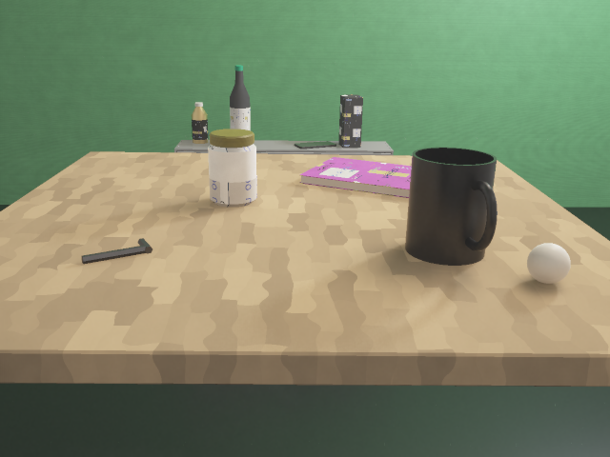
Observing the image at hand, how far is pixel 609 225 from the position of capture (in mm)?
3071

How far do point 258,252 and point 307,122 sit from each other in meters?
2.555

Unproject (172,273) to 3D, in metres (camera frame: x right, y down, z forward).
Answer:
(-0.132, 0.045, 0.597)

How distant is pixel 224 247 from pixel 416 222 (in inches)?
8.36

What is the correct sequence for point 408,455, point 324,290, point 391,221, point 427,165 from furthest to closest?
point 408,455 > point 391,221 > point 427,165 > point 324,290

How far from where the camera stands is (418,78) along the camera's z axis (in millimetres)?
3086

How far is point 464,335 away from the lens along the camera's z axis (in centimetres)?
49.0

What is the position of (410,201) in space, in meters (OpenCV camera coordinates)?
(0.114, -0.029, 0.646)

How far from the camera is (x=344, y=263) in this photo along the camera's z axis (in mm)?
629

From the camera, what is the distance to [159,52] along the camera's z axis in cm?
299.3

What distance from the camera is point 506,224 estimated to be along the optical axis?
0.758 m

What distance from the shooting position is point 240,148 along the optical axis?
0.781 metres

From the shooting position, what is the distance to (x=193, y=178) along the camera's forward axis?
94.3 cm

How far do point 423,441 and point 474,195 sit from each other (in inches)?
41.20

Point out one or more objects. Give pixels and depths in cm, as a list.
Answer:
- jar (232,168): 78.2 cm
- book (360,176): 91.9 cm

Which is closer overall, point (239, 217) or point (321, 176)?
point (239, 217)

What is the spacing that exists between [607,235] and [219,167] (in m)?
2.666

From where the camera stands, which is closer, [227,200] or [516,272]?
[516,272]
